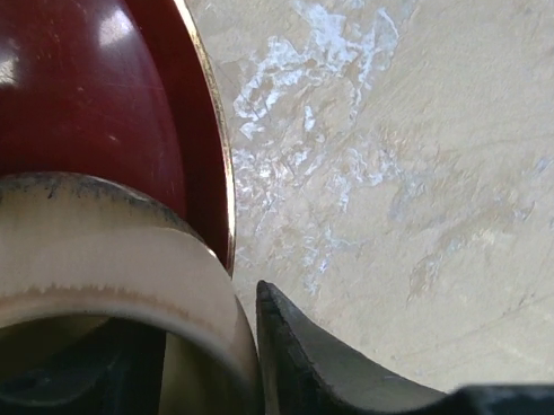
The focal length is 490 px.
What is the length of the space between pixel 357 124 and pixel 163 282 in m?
0.125

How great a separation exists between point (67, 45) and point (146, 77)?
2.5 centimetres

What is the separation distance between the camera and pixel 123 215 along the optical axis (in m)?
0.096

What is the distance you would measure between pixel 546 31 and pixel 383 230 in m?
0.104

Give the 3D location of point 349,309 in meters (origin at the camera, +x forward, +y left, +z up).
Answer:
(0.224, -0.032, -0.046)

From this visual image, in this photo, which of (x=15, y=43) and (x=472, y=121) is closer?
(x=15, y=43)

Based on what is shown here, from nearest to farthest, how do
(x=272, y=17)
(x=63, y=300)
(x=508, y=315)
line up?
1. (x=63, y=300)
2. (x=272, y=17)
3. (x=508, y=315)

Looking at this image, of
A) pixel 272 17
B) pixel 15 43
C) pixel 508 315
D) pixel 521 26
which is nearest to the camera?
pixel 15 43

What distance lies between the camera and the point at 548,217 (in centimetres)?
25.5

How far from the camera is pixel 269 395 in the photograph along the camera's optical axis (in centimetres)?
12.0

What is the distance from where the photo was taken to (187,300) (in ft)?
0.305

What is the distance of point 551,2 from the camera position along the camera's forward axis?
214mm

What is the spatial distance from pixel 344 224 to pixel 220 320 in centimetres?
11.7

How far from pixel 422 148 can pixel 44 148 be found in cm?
14.7

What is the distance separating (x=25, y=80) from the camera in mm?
140

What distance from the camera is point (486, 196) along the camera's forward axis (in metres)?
0.235

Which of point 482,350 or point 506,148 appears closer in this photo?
point 506,148

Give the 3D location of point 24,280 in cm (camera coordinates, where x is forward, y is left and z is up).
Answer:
(7.4, 4.1, -1.2)

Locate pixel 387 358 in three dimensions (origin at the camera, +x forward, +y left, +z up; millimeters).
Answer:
(244, -53, -74)

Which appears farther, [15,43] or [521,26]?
[521,26]

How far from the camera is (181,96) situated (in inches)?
5.93

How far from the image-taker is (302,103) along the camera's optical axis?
0.600 feet

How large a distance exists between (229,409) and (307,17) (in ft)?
0.427
